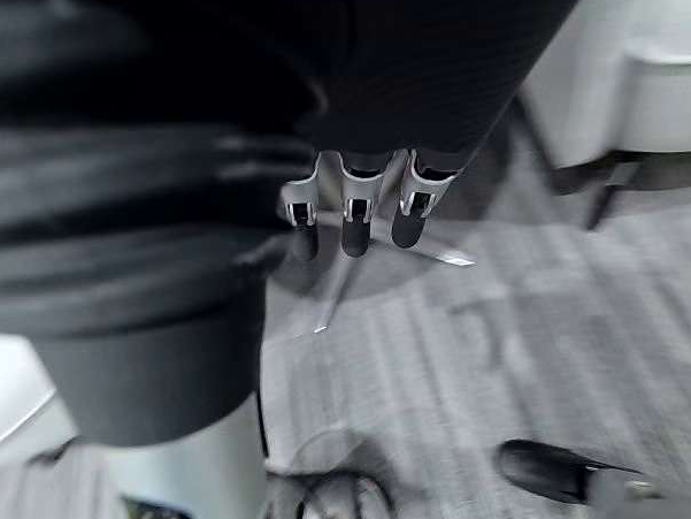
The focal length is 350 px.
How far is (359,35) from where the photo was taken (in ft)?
0.157

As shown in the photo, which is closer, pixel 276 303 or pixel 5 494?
pixel 276 303

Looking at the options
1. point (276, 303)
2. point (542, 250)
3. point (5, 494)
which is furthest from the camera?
point (5, 494)

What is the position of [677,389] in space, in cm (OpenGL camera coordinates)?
(43.9, -17.2, -45.5)

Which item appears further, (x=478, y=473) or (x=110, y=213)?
(x=478, y=473)

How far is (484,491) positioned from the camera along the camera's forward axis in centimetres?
49.9

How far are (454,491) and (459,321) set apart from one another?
261 mm

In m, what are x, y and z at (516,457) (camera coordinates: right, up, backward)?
(0.241, -0.279, -0.483)

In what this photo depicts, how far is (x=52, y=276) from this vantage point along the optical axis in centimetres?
4.7

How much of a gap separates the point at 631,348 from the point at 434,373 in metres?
0.281

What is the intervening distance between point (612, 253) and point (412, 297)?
31.9 centimetres

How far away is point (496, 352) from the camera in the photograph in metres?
0.563

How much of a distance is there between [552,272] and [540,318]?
0.079m

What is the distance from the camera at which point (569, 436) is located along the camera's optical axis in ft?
1.590

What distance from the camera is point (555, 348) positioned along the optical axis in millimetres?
533

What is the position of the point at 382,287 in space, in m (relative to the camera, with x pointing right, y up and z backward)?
(0.074, -0.057, -0.699)

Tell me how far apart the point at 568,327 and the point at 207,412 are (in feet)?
1.986

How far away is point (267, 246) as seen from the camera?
0.060m

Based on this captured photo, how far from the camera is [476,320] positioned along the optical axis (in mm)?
594

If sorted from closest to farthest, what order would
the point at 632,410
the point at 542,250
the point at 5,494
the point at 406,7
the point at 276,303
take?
the point at 406,7, the point at 632,410, the point at 542,250, the point at 276,303, the point at 5,494

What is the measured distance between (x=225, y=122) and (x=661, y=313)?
2.137ft

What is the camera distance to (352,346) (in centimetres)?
67.7
